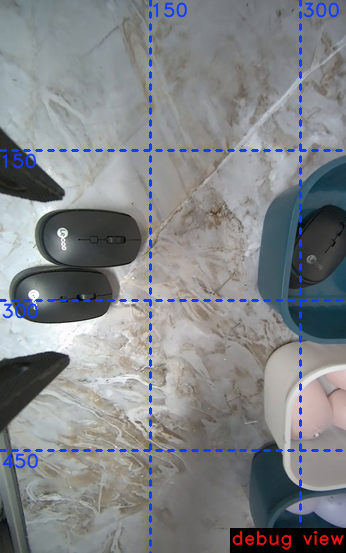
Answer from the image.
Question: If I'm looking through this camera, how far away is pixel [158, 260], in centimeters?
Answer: 21.8 cm.

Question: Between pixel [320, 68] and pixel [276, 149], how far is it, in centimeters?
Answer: About 8.1 cm.

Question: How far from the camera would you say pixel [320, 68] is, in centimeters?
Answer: Pixel [320, 68] sits about 19.0 cm away.

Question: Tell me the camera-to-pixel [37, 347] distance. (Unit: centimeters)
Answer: I'd estimate 22.8 cm.

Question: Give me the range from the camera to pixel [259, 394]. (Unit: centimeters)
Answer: 26.4 cm.

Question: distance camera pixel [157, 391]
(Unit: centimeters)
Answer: 25.2 cm from the camera.

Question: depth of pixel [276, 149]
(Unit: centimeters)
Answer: Roughly 20.2 cm from the viewpoint.

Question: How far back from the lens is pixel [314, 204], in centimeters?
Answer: Looks like 21.2 cm.

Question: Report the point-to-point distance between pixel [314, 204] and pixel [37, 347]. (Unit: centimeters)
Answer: 33.8 cm

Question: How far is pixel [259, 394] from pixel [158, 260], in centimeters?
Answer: It's about 22.6 cm.

